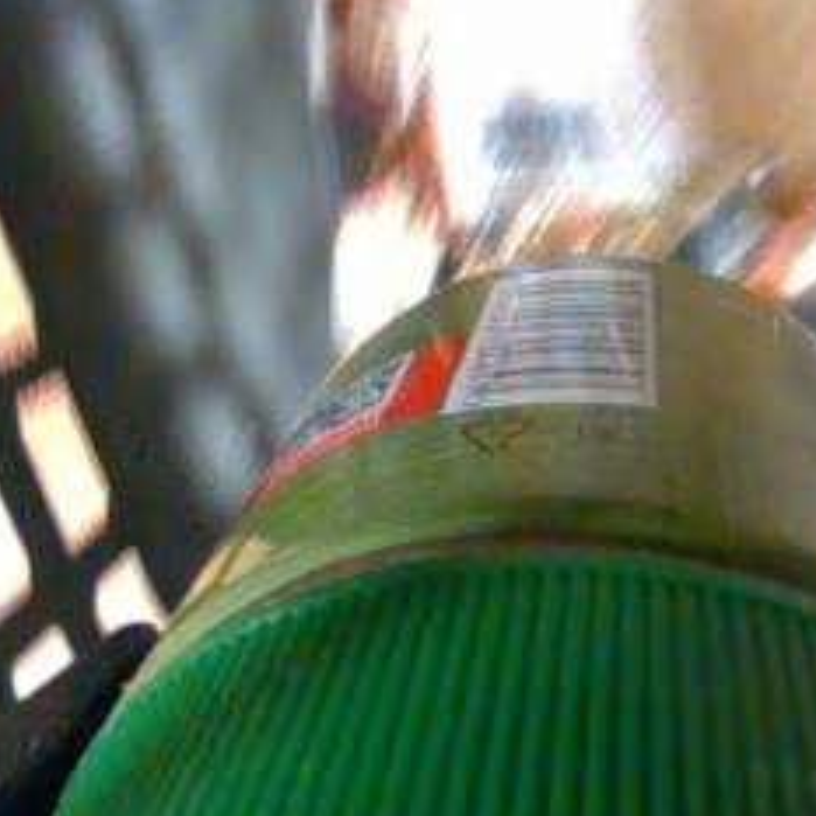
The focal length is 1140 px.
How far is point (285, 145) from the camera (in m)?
0.20
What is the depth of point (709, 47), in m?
0.16
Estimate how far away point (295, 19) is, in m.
0.19
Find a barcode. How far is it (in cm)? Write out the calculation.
Pixel: (565, 327)
Edge pixels: (472, 341), (654, 334)
Span in pixels = √((654 − 472)² + (341 − 334)²) = 182 px
True span ≈ 1.5 cm
Distance from the camera = focal length × true span / span in pixels = 1140 × 1.5 / 182 = 9.4 cm
